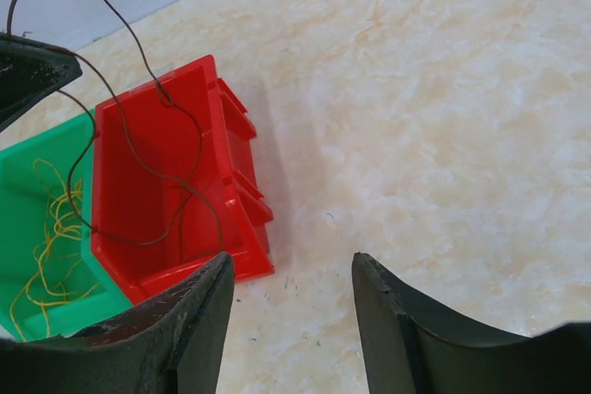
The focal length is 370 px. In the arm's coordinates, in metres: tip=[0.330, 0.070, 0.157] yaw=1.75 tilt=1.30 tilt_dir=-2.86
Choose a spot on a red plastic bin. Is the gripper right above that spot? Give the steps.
Red plastic bin: pixel (136, 197)
Going straight down, the gripper lands at: (364, 310)
Gap right in the picture: about -0.187 m
Gap up in the picture: about 0.098 m
Picture right, in the arm's axes = (cos(yaw), sin(yaw)) = (cos(1.75), sin(1.75)) = (-0.178, 0.984)
Picture up, in the arm's axes = (-sin(yaw), cos(yaw)) = (-0.984, -0.178)
Move = gap right * picture right + gap up * picture up = -0.187 * (-0.178, 0.984) + 0.098 * (-0.984, -0.178) = (-0.063, -0.201) m
Target = tip + move = (0.330, 0.070) + (-0.063, -0.201) = (0.267, -0.131) m
Length of the move = sqrt((-0.063)^2 + (-0.201)^2) = 0.211 m
Lined up (within 0.02 m)? 0.211 >= 0.02, so no
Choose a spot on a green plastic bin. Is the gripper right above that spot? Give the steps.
Green plastic bin: pixel (12, 235)
Going straight down, the gripper lands at: (364, 310)
Gap right in the picture: about -0.305 m
Gap up in the picture: about 0.068 m
Picture right, in the arm's axes = (cos(yaw), sin(yaw)) = (cos(1.75), sin(1.75)) = (-0.178, 0.984)
Picture up, in the arm's axes = (-sin(yaw), cos(yaw)) = (-0.984, -0.178)
Move = gap right * picture right + gap up * picture up = -0.305 * (-0.178, 0.984) + 0.068 * (-0.984, -0.178) = (-0.013, -0.312) m
Target = tip + move = (0.330, 0.070) + (-0.013, -0.312) = (0.317, -0.242) m
Length of the move = sqrt((-0.013)^2 + (-0.312)^2) = 0.312 m
Lined up (within 0.02 m)? 0.312 >= 0.02, so no
